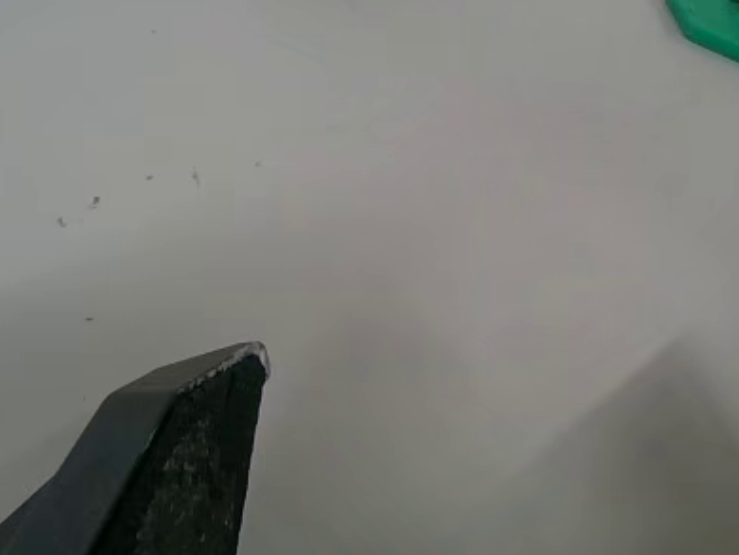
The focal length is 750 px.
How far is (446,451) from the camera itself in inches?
4.20

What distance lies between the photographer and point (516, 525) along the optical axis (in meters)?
0.099

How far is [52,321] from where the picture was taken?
127mm

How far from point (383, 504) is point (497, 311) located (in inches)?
1.52

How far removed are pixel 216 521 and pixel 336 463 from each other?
26mm

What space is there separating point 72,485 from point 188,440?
1.4 cm

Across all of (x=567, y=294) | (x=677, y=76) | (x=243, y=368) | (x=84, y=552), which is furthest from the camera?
(x=677, y=76)

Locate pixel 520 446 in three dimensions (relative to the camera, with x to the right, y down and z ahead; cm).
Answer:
(2.2, 2.5, 10.7)

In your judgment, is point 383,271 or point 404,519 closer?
point 404,519

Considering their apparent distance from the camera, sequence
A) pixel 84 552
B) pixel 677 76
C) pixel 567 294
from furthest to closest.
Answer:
pixel 677 76 > pixel 567 294 > pixel 84 552

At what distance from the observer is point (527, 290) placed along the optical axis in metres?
0.126

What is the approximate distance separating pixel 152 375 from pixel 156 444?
1.8 centimetres

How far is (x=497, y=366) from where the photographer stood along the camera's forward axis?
0.381ft

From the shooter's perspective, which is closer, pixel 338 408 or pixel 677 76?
pixel 338 408

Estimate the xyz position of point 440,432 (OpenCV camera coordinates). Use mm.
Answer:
(11, 23, 109)

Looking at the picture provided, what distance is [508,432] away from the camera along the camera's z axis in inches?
4.26

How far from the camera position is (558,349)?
0.385 ft

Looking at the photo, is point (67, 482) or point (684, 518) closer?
point (67, 482)

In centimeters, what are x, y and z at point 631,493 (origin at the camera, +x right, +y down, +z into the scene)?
(3.7, 3.1, 10.0)

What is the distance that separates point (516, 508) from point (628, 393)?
0.087 ft

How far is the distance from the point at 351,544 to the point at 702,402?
0.057 meters

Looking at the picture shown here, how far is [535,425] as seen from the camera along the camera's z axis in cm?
10.9

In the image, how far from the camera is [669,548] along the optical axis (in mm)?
95
